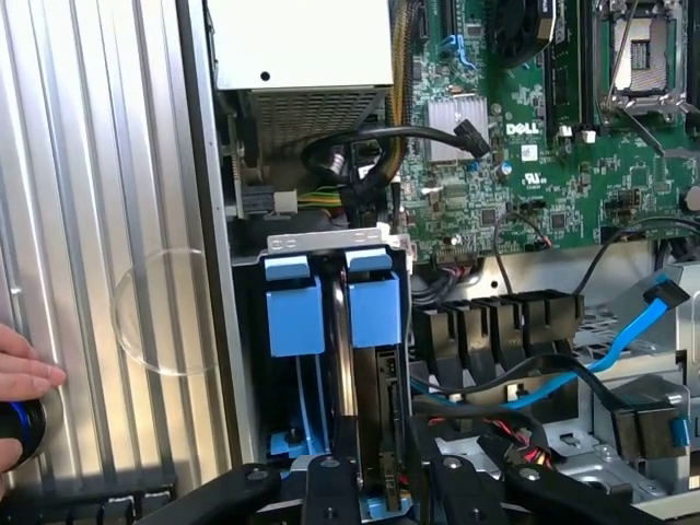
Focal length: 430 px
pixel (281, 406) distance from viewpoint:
8.6 in
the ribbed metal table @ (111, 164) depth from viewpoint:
11.8 in
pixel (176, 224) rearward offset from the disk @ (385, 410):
5.0 in
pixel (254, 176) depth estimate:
7.3 in
